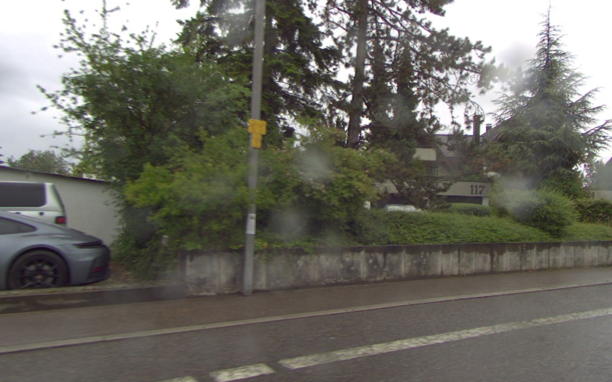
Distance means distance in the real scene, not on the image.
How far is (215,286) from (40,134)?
15.9ft

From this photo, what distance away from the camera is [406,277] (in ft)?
29.6

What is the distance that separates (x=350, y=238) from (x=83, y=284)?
185 inches

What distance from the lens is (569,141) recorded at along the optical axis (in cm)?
2241

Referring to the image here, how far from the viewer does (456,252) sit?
32.2 ft

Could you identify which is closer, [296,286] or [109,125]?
[296,286]

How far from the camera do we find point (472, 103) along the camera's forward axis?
43.2 feet

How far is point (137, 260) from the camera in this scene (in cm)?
912

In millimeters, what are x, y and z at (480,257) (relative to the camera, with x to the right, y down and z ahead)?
(3741, 1391, 10155)

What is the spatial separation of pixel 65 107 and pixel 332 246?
220 inches

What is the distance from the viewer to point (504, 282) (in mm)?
9078

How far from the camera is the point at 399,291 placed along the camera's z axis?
893cm

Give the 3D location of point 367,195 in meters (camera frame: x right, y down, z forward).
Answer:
(1.15, 0.09, 8.82)

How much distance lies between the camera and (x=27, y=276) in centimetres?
619

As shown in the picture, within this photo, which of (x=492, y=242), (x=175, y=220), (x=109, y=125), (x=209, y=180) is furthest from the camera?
(x=492, y=242)

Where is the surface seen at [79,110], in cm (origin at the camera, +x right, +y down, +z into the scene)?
(-422, -145, 858)

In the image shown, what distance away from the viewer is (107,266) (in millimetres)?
6802

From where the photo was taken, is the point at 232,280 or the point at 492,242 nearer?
the point at 232,280

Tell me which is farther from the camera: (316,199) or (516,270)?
(516,270)

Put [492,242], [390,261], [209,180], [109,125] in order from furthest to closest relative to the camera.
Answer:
[492,242] → [390,261] → [109,125] → [209,180]

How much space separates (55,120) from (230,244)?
466 cm

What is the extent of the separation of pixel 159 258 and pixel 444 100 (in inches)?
296

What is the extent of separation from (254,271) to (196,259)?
96cm
